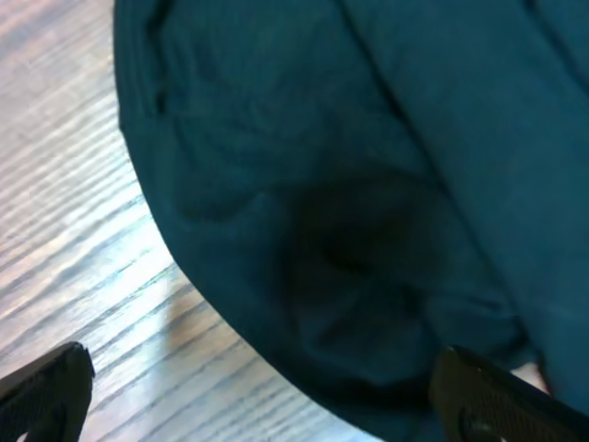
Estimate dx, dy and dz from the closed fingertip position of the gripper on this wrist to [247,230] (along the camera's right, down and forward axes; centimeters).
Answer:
(-1.1, -3.1, 6.3)

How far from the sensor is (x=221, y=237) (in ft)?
0.516

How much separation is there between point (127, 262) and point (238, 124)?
7.2 cm

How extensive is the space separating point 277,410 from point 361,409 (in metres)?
0.034

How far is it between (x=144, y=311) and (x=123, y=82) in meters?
0.093

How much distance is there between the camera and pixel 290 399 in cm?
16.3

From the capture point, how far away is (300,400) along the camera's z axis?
16.3cm

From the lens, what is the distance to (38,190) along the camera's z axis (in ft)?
0.510

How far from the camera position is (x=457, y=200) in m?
0.160

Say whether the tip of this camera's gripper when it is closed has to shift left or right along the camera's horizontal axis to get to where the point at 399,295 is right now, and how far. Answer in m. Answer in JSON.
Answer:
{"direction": "right", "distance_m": 0.050}

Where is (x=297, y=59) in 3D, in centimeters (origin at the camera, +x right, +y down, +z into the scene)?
(0.1, -6.4, 15.8)

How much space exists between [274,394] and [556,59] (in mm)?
174

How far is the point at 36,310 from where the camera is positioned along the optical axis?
0.514 ft

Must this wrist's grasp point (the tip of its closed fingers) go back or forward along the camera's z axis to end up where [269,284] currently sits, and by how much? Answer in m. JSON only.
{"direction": "forward", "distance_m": 0.065}

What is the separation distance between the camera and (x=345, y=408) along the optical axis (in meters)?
0.162

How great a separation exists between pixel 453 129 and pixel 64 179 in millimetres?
157

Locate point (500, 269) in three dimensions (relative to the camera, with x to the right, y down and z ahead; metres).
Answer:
(0.080, 0.019, 0.161)

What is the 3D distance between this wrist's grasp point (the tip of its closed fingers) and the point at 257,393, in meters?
0.077

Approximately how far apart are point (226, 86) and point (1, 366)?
0.149 meters

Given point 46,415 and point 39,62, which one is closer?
point 46,415

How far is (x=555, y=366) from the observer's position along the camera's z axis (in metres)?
0.165

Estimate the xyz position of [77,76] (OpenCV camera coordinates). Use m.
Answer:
(-0.089, -0.059, 0.155)

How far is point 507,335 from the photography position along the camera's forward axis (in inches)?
6.47

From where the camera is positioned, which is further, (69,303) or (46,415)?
(69,303)
